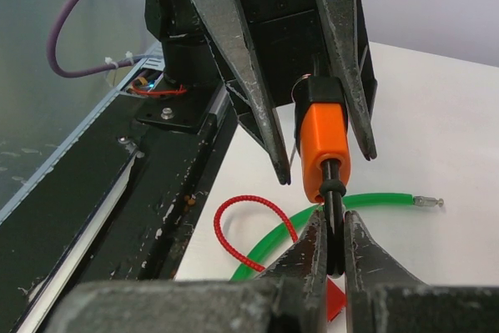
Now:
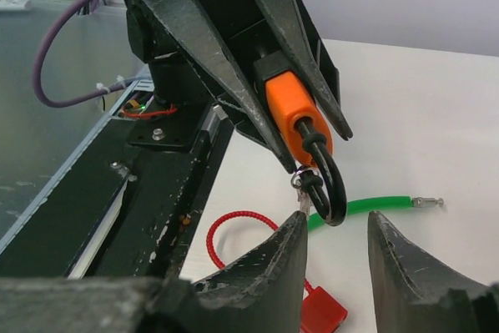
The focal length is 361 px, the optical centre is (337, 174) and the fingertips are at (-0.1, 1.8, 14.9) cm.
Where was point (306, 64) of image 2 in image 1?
[349, 69]
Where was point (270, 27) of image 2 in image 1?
[321, 19]
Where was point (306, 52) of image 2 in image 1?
[352, 57]
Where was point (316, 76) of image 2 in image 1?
[356, 84]
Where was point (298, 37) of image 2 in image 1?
[348, 38]
